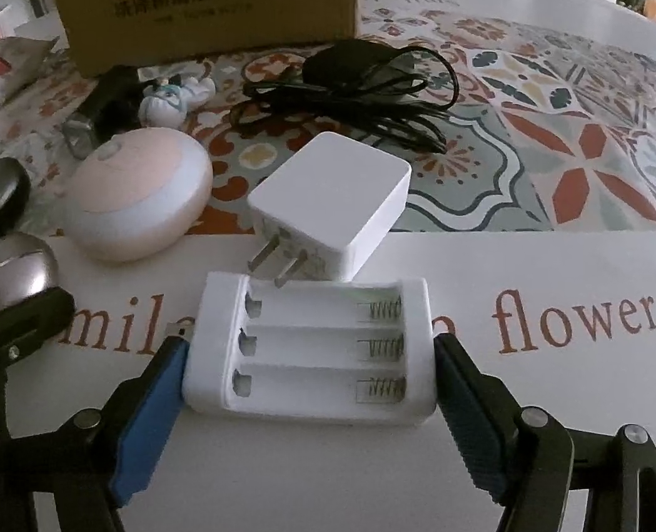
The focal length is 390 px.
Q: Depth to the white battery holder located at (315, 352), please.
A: 12 cm from the camera.
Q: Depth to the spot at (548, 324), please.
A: 13 cm from the camera.
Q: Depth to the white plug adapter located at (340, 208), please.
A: 13 cm from the camera.
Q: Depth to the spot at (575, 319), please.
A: 13 cm from the camera.
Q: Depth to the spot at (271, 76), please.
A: 23 cm from the camera.
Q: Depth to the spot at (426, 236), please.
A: 15 cm from the camera.
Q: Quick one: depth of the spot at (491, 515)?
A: I'd say 9 cm.
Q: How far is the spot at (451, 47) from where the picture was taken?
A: Roughly 26 cm from the viewpoint.
